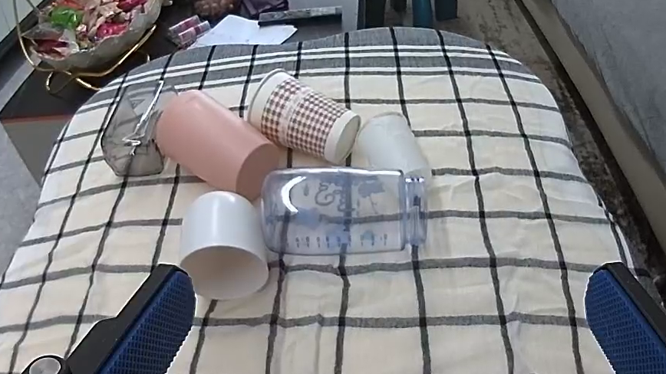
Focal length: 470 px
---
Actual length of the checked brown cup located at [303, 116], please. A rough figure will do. Approx. 11cm
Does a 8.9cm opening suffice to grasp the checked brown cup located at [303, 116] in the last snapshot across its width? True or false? True
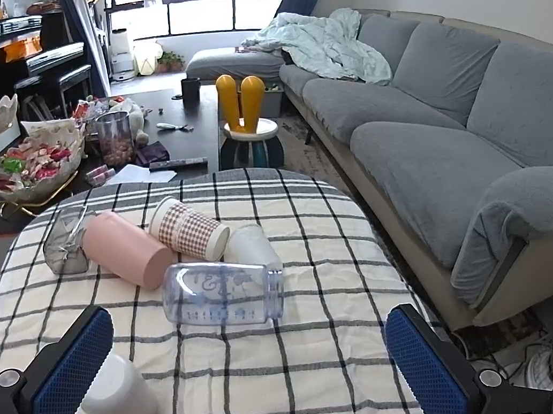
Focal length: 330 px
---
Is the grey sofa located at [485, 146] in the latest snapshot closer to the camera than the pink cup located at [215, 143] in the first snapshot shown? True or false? False
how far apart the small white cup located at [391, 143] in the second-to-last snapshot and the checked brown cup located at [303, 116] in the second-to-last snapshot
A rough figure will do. Approx. 9cm
